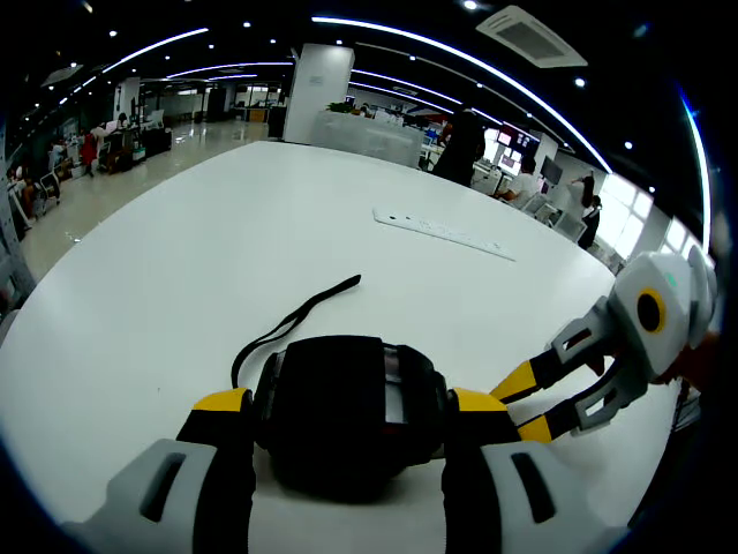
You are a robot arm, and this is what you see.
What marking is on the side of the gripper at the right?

A yellow ring around a dark center

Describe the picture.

A fisheye view of a white table in a busy open-plan office, where a gripper's fingers are around a black object with a strap, another gray gripper reaches in from the right, and a white strip lies farther back.

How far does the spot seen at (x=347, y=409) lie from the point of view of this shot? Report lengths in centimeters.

7.2 centimetres.

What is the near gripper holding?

It has a bulky black object with a strap between its yellow-and-black fingers.

